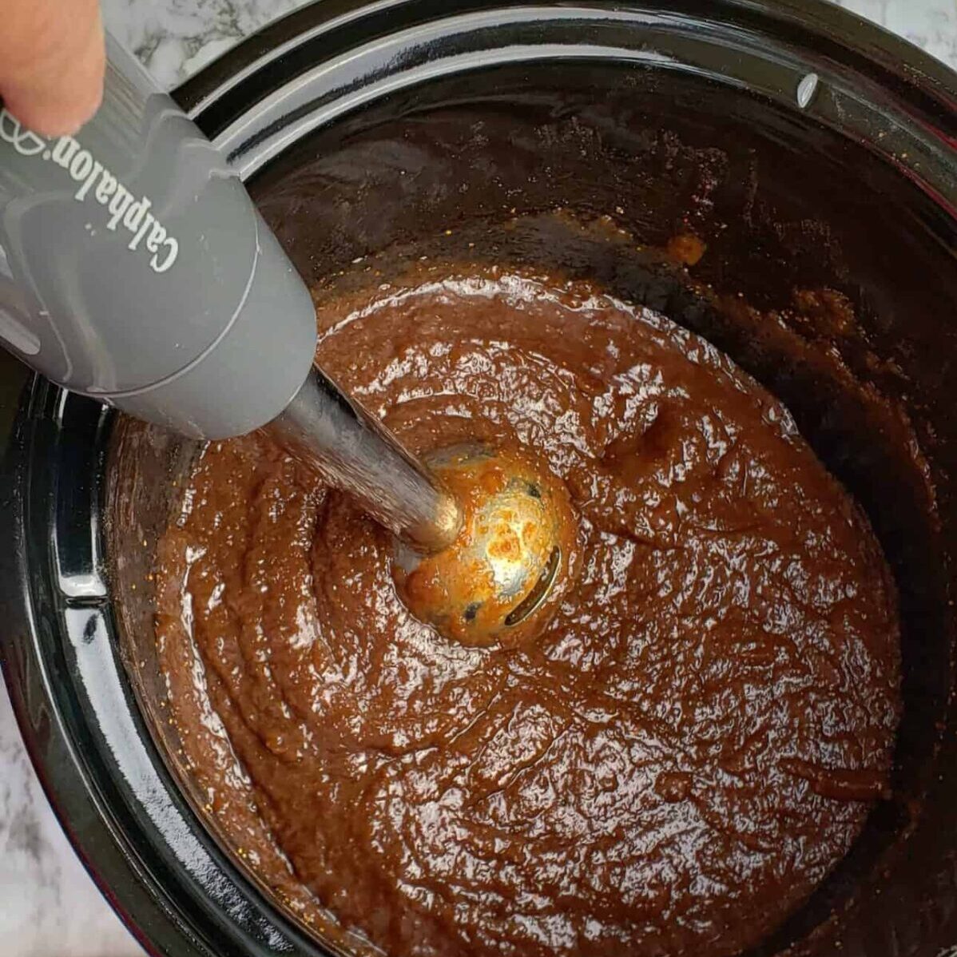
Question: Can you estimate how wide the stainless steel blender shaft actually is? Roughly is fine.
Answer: 29 mm

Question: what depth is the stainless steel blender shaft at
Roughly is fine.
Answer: 587 mm

